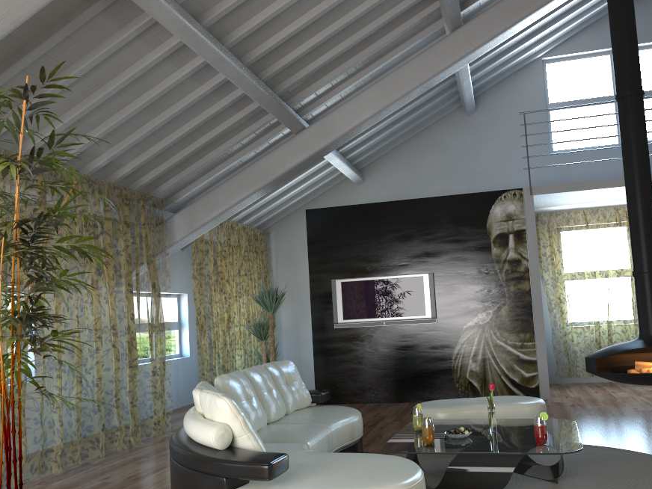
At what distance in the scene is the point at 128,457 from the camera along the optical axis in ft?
19.2

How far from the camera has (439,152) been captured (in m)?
10.3

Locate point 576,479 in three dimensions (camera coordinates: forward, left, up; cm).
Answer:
(419, -160, -150)

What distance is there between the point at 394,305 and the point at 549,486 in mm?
4503

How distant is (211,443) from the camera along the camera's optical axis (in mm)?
3250

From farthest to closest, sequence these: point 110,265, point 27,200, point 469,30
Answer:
point 110,265 > point 469,30 > point 27,200

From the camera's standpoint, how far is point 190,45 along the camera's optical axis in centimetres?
494

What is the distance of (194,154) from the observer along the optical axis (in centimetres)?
721

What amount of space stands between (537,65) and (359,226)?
387cm

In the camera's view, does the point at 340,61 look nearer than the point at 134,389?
Yes

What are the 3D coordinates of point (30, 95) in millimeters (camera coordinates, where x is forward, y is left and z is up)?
(4961, 2191, 1105)

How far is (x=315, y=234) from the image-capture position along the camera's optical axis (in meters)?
8.90

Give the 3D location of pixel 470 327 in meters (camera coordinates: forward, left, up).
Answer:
(8.26, -1.81, -1.04)

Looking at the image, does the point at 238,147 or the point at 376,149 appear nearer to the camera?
the point at 238,147

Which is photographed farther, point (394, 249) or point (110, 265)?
point (110, 265)

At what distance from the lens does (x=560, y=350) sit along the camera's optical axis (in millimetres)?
13951

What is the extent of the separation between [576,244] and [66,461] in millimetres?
11103

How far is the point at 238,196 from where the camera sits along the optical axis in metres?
7.51

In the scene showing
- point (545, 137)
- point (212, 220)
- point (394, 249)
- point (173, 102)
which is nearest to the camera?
point (173, 102)

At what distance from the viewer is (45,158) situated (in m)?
3.67

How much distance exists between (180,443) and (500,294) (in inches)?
218

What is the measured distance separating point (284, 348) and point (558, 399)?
14.5 feet

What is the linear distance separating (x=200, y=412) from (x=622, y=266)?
37.7 feet
